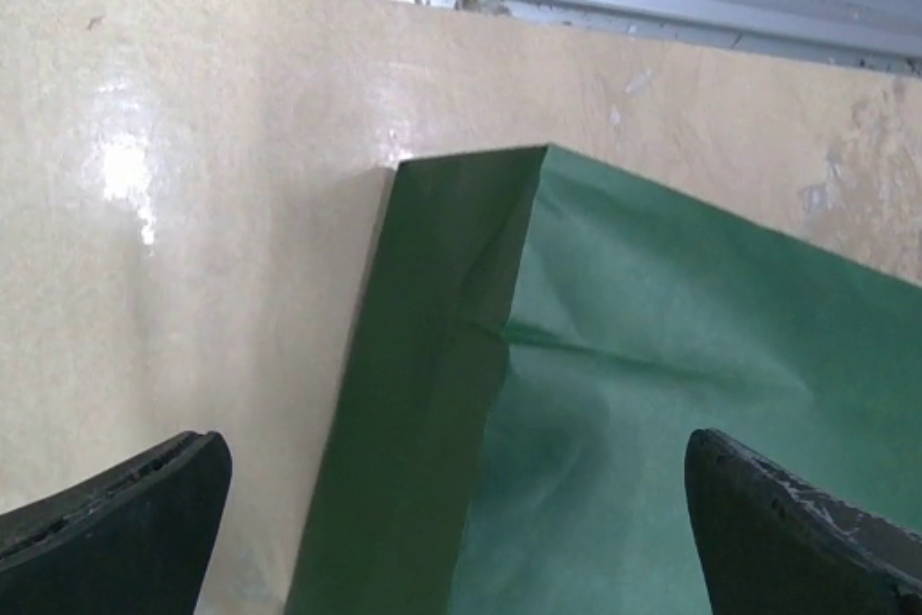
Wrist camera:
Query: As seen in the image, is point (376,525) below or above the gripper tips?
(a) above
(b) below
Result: (b)
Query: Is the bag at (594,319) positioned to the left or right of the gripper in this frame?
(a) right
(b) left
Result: (a)
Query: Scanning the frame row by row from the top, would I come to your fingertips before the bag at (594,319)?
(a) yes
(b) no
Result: (b)
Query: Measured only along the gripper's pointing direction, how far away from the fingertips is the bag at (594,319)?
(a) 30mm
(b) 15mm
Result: (a)
